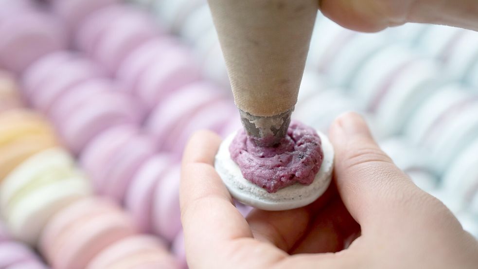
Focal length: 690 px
### What gripper opening do I need for the macaron seen at (281,195)?
42 millimetres

### How long would the pink macaron seen at (135,254) be if I held it up to a ruler?
41 millimetres

### In the real world, how wide is the piped swirl of filling seen at (279,158)?
34 millimetres

### Could you estimate how far the macaron seen at (281,195) is from the camera?
263 millimetres

